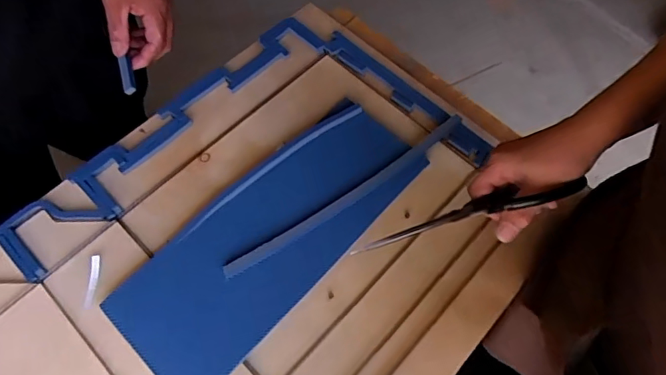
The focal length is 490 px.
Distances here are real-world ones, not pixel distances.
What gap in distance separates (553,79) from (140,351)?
1.789 m

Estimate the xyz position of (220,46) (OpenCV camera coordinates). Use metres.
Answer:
(-0.440, -0.553, 1.899)

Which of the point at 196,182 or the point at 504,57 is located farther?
the point at 504,57

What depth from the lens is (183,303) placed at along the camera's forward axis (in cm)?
52.5

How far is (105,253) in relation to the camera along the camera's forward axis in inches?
22.24

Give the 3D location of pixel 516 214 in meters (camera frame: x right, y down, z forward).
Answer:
(0.161, 0.023, 0.435)

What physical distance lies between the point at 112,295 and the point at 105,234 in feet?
0.256

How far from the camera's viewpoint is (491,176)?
46.5 cm

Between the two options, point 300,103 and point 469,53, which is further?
point 469,53

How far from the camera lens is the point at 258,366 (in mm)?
524

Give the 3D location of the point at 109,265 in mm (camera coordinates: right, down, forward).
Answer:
(-248, 85, 558)

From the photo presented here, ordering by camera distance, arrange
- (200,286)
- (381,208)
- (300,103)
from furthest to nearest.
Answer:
(300,103) > (381,208) > (200,286)

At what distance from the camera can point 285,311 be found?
54.5cm

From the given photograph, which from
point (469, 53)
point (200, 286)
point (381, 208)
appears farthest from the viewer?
point (469, 53)

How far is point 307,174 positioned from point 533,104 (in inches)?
60.64

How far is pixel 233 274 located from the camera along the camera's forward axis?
21.37 inches

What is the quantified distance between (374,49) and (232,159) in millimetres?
264

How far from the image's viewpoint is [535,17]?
186.3 cm

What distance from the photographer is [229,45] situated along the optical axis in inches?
74.96

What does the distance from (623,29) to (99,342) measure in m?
2.079

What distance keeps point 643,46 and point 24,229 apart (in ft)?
7.007

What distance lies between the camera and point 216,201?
568 millimetres

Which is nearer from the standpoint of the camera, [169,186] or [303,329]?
[303,329]
